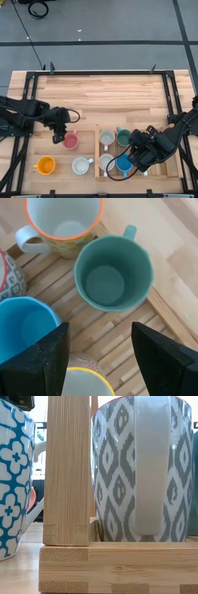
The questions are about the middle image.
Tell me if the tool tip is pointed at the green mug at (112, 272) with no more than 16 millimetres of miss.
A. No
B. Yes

A

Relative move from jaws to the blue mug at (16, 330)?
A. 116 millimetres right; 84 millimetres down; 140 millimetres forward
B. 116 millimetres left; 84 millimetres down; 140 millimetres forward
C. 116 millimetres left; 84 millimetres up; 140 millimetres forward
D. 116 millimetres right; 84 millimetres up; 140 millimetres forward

B

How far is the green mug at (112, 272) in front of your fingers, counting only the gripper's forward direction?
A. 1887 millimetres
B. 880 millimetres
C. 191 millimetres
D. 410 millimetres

C

